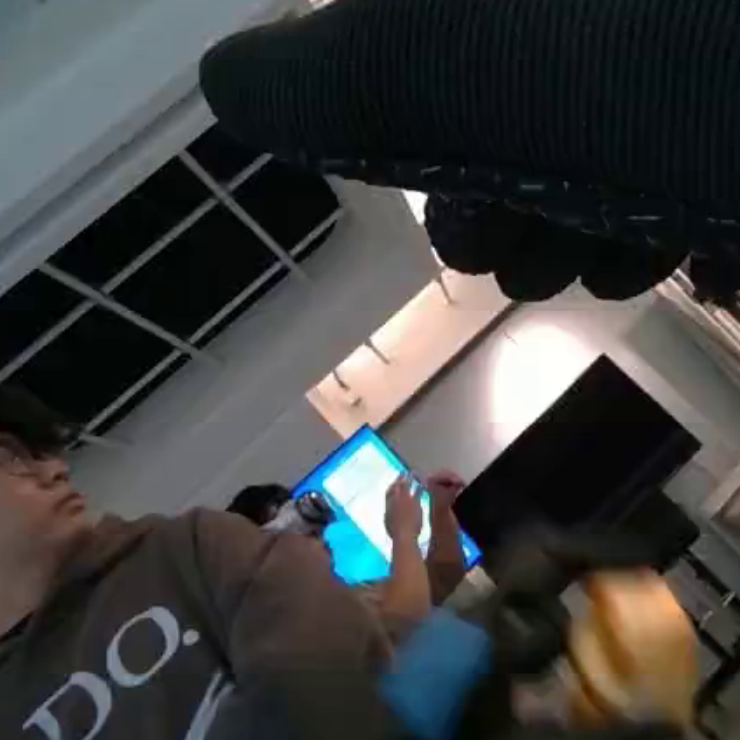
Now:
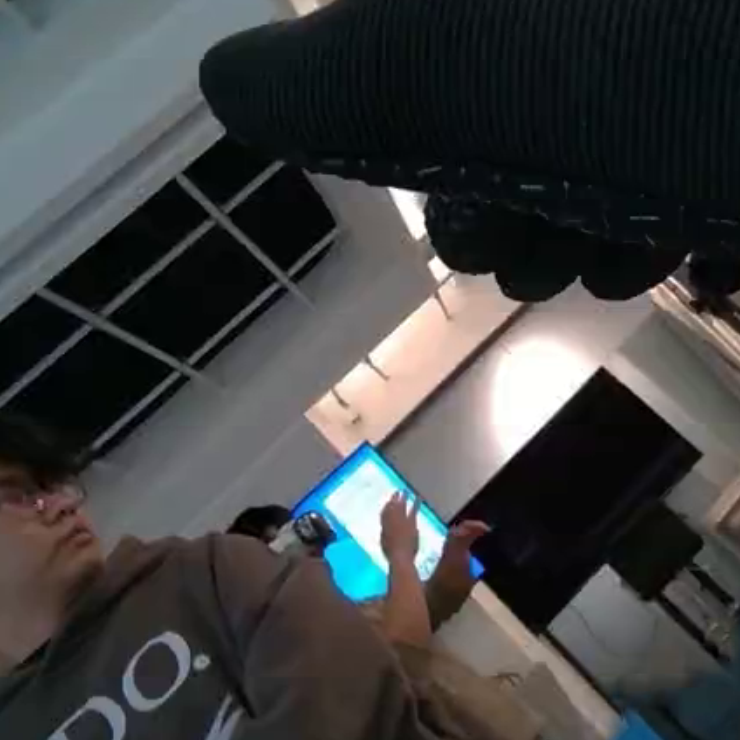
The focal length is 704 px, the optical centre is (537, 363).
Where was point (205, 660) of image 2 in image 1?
[194, 635]
